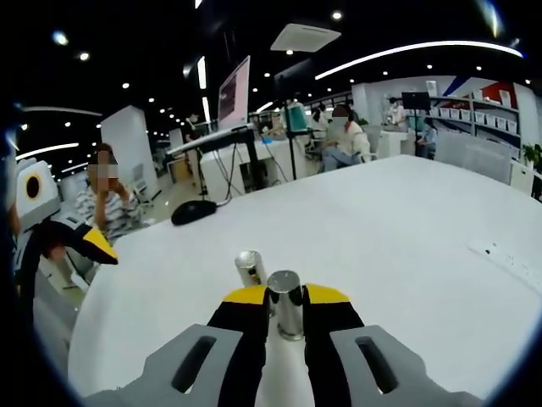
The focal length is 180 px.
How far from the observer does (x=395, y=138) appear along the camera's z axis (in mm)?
2670

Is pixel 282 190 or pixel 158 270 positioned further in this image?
pixel 282 190

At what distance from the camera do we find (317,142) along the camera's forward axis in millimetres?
2969

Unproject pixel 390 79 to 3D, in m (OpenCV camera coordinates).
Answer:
(3.321, -3.831, 3.616)

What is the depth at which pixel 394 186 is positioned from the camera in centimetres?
36.6

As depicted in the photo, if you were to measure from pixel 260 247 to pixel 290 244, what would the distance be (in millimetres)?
42

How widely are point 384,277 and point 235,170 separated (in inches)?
72.55

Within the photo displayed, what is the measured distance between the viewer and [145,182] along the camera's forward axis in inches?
120.17

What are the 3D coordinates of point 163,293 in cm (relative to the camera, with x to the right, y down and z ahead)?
(-14.5, 10.8, 16.7)

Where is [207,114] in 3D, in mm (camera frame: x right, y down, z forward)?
(-2201, -2767, 4553)

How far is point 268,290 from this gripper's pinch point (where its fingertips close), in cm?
2.7

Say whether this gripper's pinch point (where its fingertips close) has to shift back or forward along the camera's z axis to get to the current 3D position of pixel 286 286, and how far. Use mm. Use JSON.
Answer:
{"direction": "back", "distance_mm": 24}

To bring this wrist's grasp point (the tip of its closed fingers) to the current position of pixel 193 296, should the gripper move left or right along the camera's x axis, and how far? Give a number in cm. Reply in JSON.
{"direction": "left", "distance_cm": 10.1}

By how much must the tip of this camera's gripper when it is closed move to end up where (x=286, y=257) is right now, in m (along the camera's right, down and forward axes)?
(0.003, 0.001, 0.089)

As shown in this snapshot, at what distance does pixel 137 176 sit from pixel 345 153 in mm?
3668

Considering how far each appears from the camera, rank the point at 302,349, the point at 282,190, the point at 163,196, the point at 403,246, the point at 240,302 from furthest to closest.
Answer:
the point at 163,196, the point at 282,190, the point at 403,246, the point at 302,349, the point at 240,302

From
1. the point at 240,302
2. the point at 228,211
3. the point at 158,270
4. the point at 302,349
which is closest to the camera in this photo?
the point at 240,302

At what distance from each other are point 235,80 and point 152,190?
4.114m

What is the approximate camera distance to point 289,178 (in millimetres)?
2038

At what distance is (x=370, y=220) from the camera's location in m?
0.257

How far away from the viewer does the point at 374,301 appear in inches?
5.16

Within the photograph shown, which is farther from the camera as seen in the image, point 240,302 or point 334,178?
point 334,178

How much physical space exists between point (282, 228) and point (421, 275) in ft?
0.687

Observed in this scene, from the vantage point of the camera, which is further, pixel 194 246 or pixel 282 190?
pixel 282 190

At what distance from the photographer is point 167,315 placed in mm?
137

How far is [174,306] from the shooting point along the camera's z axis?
0.495 ft

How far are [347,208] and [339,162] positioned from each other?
70.85 inches
